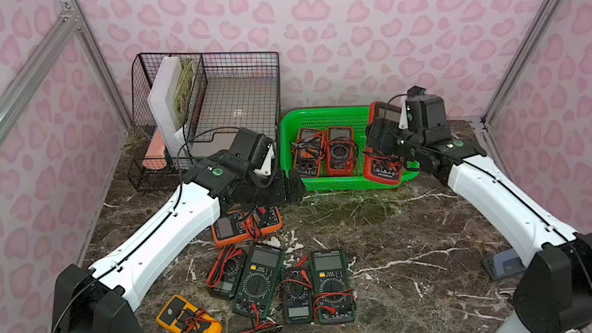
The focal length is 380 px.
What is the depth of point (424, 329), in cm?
82.9
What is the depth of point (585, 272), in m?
0.485
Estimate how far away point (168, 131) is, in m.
0.994
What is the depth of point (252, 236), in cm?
93.5
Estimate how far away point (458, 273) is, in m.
0.908
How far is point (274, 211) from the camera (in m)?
0.973
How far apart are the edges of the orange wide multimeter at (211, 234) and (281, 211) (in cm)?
18.5
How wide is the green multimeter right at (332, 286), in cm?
9.1
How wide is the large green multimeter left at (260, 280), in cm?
9.4
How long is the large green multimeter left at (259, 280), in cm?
16.9
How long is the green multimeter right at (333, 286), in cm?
16.7
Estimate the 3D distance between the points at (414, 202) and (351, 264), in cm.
26.6
